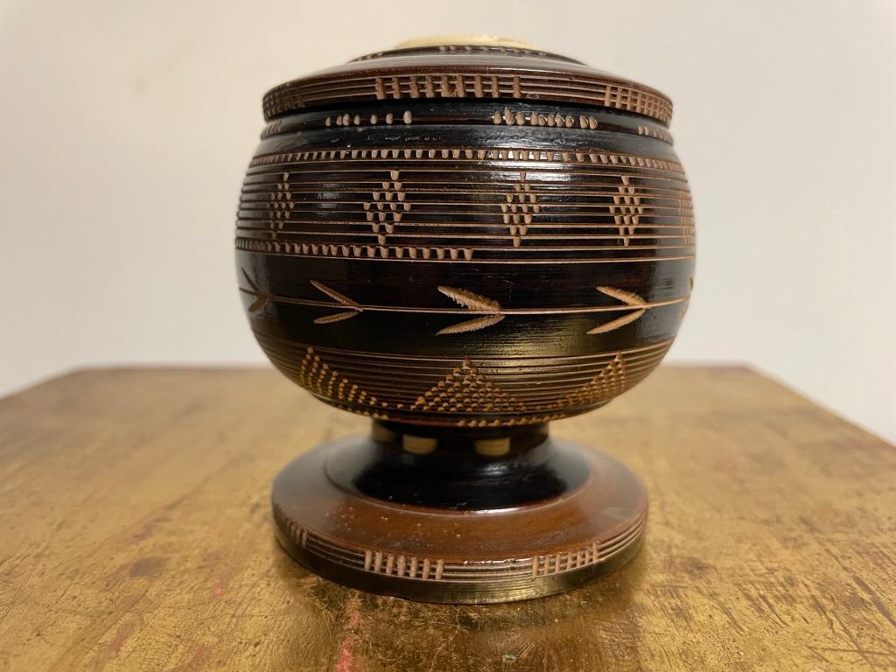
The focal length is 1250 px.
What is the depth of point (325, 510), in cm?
29.4
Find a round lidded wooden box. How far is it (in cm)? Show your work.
Location: (464, 309)
Opposite edges: (455, 600), (473, 40)
Apparent span = √((473 - 455)² + (600 - 40)²) = 560 px
Actual span ≈ 12.0 cm
Depth = focal length × actual span / apparent span = 1250 × 12.0 / 560 = 26.8 cm
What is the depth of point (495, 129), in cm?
25.7
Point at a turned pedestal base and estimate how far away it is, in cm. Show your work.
Location: (458, 513)
Opposite edges: (275, 510), (646, 515)
Apparent span = √((646 - 275)² + (515 - 510)²) = 371 px
Actual span ≈ 8.6 cm
Depth = focal length × actual span / apparent span = 1250 × 8.6 / 371 = 29.0 cm
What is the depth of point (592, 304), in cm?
26.4
